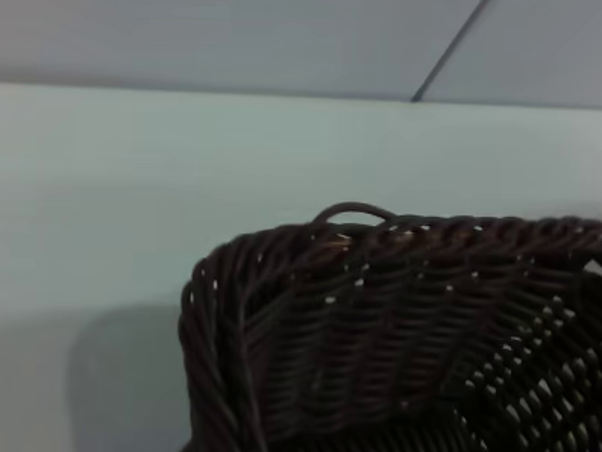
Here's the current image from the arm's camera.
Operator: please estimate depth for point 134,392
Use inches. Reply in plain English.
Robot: Relative to the camera, point 134,392 sits at a depth of 16.2 in.
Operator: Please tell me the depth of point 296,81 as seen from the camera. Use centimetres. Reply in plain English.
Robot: Looking through the camera, point 296,81 is about 56.3 cm away.
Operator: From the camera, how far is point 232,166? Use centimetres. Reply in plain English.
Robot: The z-distance from the camera to point 232,166 is 52.1 cm.
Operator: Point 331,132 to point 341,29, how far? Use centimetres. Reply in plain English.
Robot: Between point 331,132 and point 341,29, the distance is 6.7 cm.
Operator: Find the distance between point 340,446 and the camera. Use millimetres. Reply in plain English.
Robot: From where the picture was taken, point 340,446 is about 413 mm away.
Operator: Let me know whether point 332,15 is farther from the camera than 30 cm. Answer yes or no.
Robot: yes
